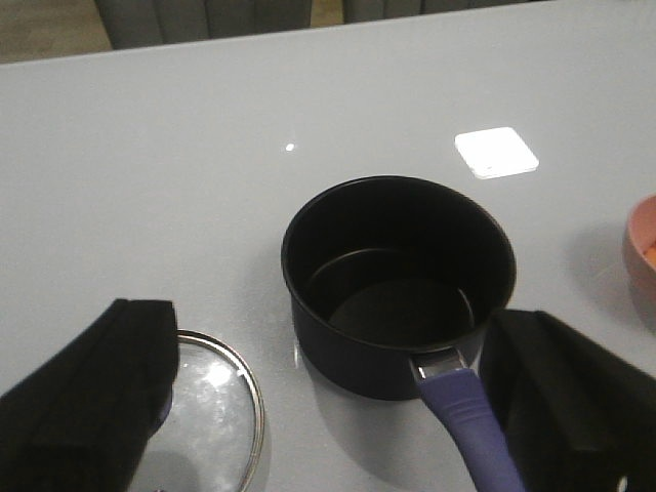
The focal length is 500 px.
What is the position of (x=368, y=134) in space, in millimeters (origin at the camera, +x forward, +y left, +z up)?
(621, -49, 109)

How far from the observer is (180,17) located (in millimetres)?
1172

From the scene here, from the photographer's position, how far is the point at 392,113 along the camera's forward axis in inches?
25.75

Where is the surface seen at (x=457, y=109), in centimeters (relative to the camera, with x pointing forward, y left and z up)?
(66.0, -16.8, 14.9)

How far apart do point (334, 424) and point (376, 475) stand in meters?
0.044

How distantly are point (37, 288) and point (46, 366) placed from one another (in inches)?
17.07

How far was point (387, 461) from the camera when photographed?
1.145 ft

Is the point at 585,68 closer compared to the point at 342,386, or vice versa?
the point at 342,386

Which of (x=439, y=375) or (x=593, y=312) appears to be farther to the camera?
(x=593, y=312)

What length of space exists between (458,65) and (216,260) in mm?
481

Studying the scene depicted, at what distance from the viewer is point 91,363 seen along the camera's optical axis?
8.2cm

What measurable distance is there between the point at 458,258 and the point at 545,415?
0.355 meters

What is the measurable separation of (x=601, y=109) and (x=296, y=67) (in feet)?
1.367

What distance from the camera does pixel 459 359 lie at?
1.049 feet

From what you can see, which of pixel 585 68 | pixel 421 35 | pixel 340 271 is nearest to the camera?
pixel 340 271

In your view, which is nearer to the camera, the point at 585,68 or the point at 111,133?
the point at 111,133

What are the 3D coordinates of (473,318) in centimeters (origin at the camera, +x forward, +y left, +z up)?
(41.7, -11.9, -7.9)

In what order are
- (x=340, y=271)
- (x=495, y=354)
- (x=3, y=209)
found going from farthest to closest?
(x=3, y=209)
(x=340, y=271)
(x=495, y=354)

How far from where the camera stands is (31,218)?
0.516 meters

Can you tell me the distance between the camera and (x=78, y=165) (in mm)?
577

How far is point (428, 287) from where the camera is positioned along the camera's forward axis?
17.55 inches

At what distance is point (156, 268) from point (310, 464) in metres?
0.229

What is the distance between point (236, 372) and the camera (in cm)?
39.5
